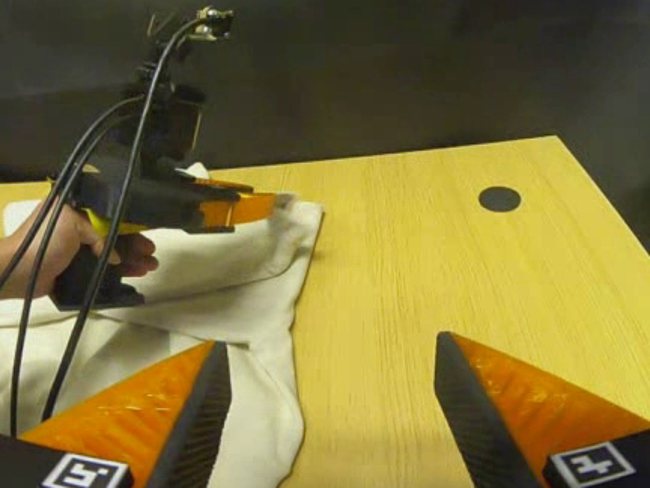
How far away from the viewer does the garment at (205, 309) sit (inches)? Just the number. 18.6
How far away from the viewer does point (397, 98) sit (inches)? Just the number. 24.2
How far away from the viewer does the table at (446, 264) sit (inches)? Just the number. 19.9
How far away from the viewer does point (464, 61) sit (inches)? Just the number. 22.2
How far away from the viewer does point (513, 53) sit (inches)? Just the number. 21.6
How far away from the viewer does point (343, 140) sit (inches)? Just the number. 26.5
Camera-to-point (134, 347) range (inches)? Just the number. 17.4
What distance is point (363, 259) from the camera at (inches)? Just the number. 20.8
